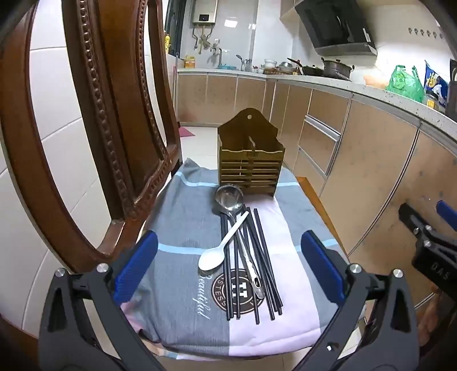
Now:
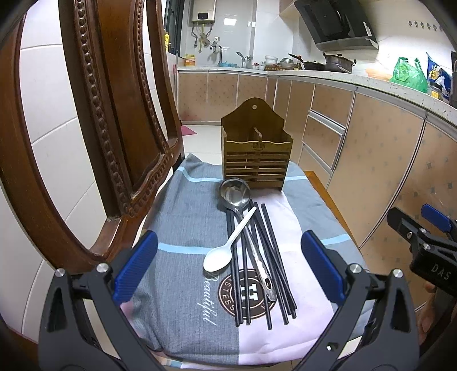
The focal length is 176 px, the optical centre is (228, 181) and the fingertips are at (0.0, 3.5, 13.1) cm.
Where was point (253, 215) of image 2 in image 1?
[245, 219]
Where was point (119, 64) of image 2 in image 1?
[120, 67]
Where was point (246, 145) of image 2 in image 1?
[241, 154]
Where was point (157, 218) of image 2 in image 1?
[156, 220]
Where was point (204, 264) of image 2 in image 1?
[199, 263]
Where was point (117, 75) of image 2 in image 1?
[119, 76]
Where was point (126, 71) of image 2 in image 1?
[127, 74]
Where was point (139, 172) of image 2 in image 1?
[140, 177]
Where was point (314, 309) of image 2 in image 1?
[299, 307]
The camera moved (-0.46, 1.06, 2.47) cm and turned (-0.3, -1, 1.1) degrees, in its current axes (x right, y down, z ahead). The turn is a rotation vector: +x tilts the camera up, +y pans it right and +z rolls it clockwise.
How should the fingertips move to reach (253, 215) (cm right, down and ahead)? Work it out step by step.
Same point in image 1: (245, 219)
Lens distortion: small
Corrected for the turn = (245, 219) rotated by (0.3, 1, -1.1) degrees = (249, 218)
Parallax in x = 249 - 253 = -4 px, too small to triangulate
Depth: about 34.1 cm
Right of the camera = (x - centre x) * depth / focal length = (253 - 228) * 34.1 / 176 = 4.8 cm
Down from the camera = (y - centre y) * depth / focal length = (215 - 181) * 34.1 / 176 = 6.6 cm
Offset = (right, down, depth) - fingertips = (4.8, 6.6, 34.1) - (0.0, 3.5, 13.1) = (4.8, 3.1, 21.0) cm
Between the fingers? no
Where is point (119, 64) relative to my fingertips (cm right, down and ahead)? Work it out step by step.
Same point in image 1: (120, 67)
Lens distortion: too large to triangulate
Depth: about 17.5 cm
Right of the camera: about -15.8 cm
Down from the camera: about -16.9 cm
Offset = (right, down, depth) - fingertips = (-15.8, -16.9, 17.5) - (0.0, 3.5, 13.1) = (-15.8, -20.4, 4.4) cm
Between the fingers? no
